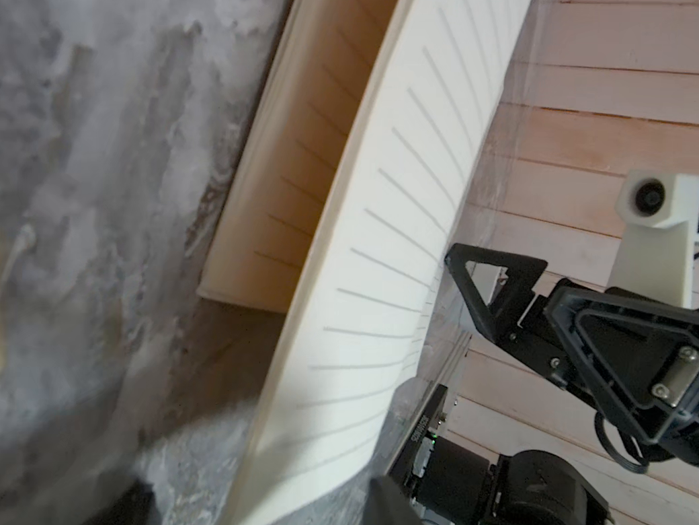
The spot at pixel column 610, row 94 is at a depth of 61.5 cm.
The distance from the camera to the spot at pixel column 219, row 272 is 9.2 cm.
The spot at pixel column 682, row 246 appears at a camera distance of 30.6 cm.
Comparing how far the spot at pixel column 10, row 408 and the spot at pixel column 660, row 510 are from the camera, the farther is the spot at pixel column 660, row 510.
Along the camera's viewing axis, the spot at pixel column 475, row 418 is 77.5 cm out.
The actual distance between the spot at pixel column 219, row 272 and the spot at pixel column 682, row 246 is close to 30.5 cm.
